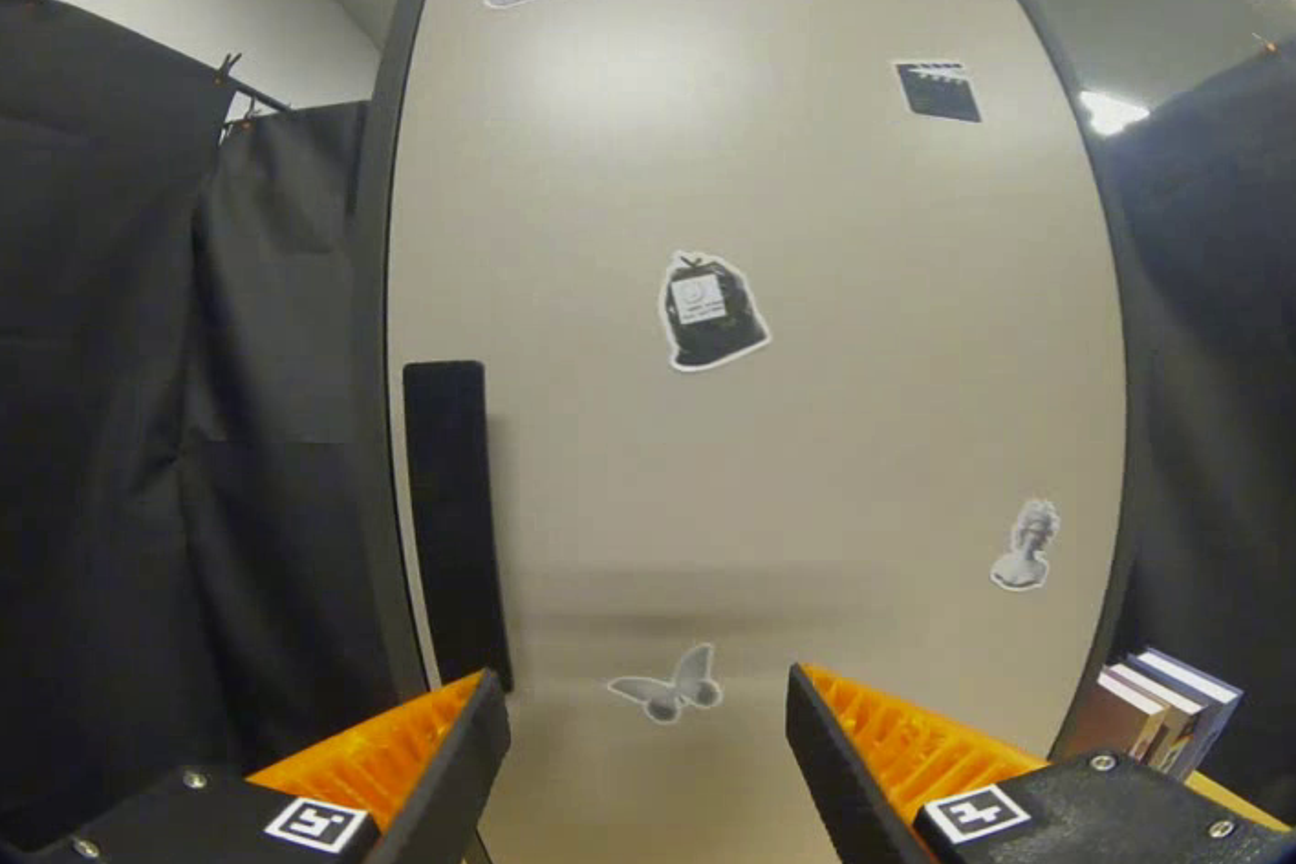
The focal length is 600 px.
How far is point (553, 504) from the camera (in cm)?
24.4
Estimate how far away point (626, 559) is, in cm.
24.6
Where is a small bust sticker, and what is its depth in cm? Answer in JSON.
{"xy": [1024, 544], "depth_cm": 24.7}
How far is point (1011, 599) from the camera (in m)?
0.249
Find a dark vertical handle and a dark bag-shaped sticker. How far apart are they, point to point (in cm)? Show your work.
Dark vertical handle: pixel (451, 518), depth ≈ 22.7 cm
Dark bag-shaped sticker: pixel (714, 312), depth ≈ 24.0 cm
Offset across the image ≈ 14.2 cm
Depth offset = 24.0 − 22.7 = 1.3 cm
Straight-line distance = √(offset across the image² + depth offset²) = √(14.2² + 1.3²) = 14.3 cm
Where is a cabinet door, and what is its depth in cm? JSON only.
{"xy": [745, 196], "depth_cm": 23.7}
